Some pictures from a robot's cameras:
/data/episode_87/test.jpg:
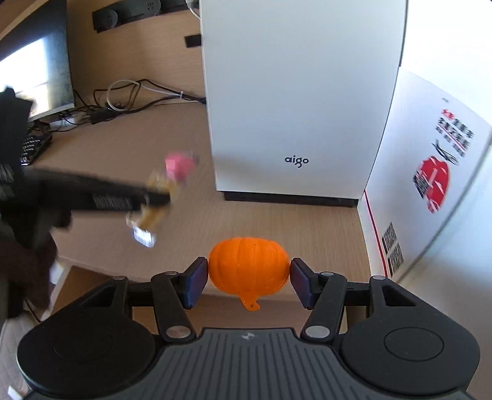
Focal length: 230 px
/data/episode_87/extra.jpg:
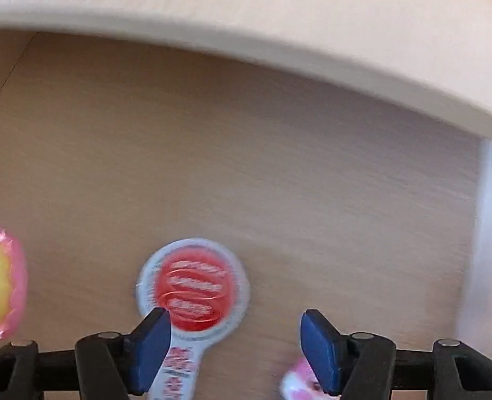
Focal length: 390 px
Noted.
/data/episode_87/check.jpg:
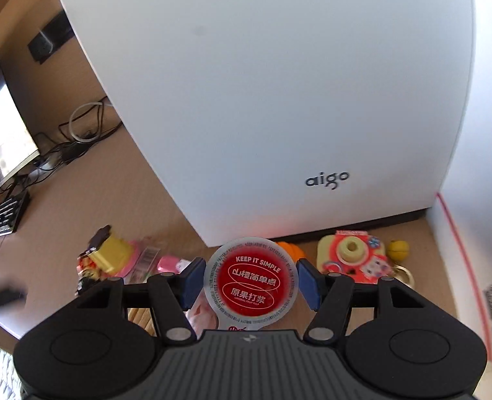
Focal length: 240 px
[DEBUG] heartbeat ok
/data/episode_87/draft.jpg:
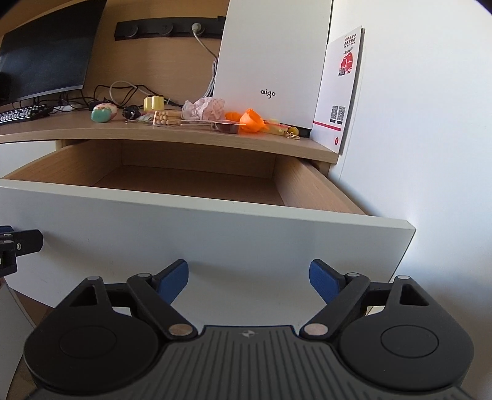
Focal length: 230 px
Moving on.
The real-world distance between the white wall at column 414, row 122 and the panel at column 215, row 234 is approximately 21 centimeters.
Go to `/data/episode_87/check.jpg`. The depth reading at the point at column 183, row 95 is 14 centimeters.
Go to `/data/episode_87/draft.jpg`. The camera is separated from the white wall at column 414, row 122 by 18 centimeters.
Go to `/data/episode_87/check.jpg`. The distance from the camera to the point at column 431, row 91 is 11 centimeters.
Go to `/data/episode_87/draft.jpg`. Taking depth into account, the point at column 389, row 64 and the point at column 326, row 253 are 24 centimeters apart.
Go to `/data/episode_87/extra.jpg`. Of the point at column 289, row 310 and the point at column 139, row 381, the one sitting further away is the point at column 289, row 310.
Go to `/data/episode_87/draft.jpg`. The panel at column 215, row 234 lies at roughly 12 centimeters from the camera.
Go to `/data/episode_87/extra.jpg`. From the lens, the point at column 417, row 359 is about 8 centimeters away.
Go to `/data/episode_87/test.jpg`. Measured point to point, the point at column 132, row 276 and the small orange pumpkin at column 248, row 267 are 23 centimeters apart.
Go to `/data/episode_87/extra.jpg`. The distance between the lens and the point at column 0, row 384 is 7 centimeters.
